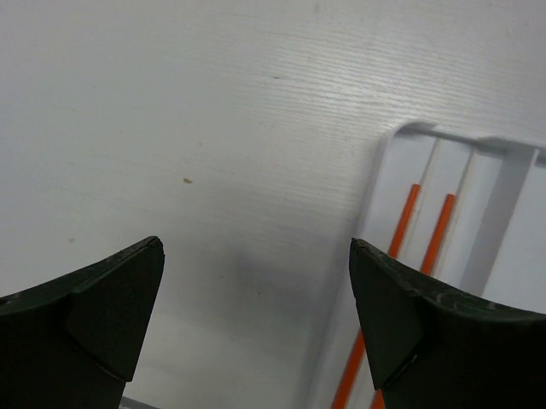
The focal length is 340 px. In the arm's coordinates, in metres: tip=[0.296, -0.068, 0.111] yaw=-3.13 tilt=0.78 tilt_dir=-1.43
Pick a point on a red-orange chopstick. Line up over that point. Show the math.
Red-orange chopstick: at (347, 372)
Going straight down, the gripper lands at: (279, 214)
Error right in the image ≈ 0.053 m
Error up in the image ≈ -0.122 m
Image right, in the arm's axes = (cos(yaw), sin(yaw)) = (cos(-3.13), sin(-3.13)) = (-1.000, -0.012)
Image up, in the arm's axes = (-sin(yaw), cos(yaw)) = (0.012, -1.000)
Move = error right * image right + error up * image up = 0.053 * (-1.000, -0.012) + (-0.122) * (0.012, -1.000) = (-0.054, 0.121) m
Goal = tip + move = (0.296, -0.068) + (-0.054, 0.121) = (0.242, 0.053) m
Length of the move = sqrt((-0.054)^2 + 0.121^2) = 0.133 m
Lined up already (within 0.02 m)? 0.133 >= 0.02, so no
